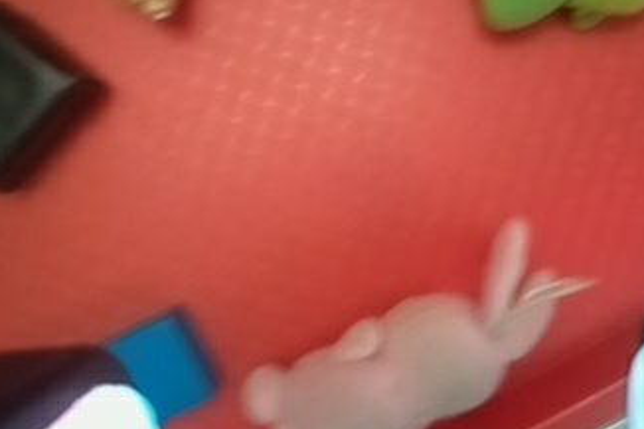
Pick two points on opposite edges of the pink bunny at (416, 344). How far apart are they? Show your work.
True span ≈ 3.6 cm
Edges: (395, 306), (457, 414)
Apparent span = sqrt((457 - 395)^2 + (414 - 306)^2) = 125 px
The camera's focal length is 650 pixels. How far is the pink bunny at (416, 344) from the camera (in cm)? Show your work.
Distance = focal length * true span / apparent span = 650 * 3.6 / 125 = 18.7 cm
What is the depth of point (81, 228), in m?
0.211
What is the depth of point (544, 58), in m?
0.219
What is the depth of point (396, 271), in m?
0.216
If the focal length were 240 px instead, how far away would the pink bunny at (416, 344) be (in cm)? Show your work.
Distance = focal length * true span / apparent span = 240 * 3.6 / 125 = 6.9 cm
